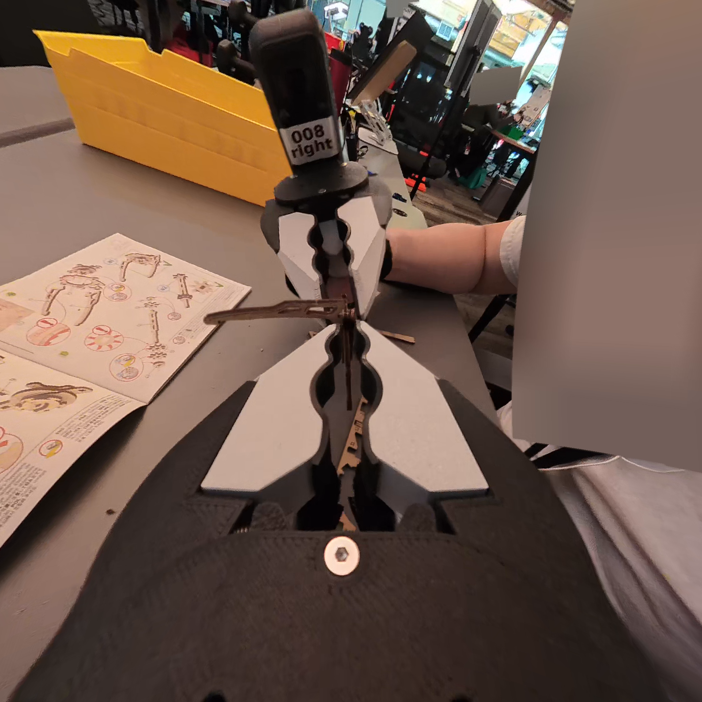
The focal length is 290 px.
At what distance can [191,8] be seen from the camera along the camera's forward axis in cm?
306.9

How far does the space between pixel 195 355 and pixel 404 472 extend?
0.709 feet

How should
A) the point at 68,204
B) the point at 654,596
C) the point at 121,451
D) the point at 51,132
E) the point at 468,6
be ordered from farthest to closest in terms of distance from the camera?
the point at 468,6 > the point at 51,132 > the point at 68,204 > the point at 654,596 > the point at 121,451

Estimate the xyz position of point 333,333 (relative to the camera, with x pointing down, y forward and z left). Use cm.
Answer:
(-0.7, 12.1, 0.7)

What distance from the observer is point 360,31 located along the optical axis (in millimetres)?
3042

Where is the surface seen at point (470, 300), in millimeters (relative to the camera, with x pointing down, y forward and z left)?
(-359, 2089, -844)

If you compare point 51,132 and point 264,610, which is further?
point 51,132

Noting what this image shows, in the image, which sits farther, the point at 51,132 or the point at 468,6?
the point at 468,6

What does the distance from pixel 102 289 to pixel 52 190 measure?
0.557 ft

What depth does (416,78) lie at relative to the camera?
1.97 meters

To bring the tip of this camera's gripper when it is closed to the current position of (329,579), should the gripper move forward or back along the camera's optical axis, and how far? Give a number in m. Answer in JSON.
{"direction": "back", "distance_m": 0.105}

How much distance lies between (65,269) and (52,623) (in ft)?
0.81

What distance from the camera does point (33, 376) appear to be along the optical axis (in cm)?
17.5

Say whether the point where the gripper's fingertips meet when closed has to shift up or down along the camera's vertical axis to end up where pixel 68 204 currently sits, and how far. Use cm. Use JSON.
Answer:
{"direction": "up", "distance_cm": 13.6}

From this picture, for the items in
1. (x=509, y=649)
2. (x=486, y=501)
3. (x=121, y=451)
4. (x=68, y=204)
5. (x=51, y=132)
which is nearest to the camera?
(x=509, y=649)

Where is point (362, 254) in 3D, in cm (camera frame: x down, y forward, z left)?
(-5.4, 16.6, -0.7)

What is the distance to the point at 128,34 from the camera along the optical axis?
3235mm

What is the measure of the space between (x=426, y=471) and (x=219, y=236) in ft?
1.22

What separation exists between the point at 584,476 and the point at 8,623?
35.6 centimetres

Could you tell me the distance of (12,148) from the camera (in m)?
0.33

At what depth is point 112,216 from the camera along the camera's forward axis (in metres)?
0.31

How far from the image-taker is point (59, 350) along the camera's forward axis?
0.651ft

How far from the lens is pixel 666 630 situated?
0.19 metres

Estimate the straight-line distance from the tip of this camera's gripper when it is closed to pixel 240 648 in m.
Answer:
0.13

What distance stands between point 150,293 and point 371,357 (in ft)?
0.80

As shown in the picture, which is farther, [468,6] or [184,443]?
[468,6]

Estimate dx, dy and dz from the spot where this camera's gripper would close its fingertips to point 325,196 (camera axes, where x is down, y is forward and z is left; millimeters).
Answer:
(-96, 58, 18)
